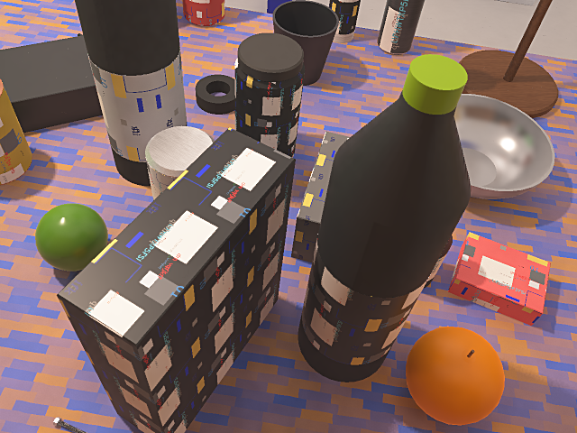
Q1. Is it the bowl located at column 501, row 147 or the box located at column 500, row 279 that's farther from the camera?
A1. the bowl

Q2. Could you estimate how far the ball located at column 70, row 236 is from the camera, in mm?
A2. 495 mm

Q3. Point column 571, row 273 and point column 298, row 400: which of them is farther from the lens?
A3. point column 571, row 273

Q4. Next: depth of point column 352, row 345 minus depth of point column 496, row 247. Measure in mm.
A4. -138 mm

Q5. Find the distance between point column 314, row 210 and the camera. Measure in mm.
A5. 525 mm

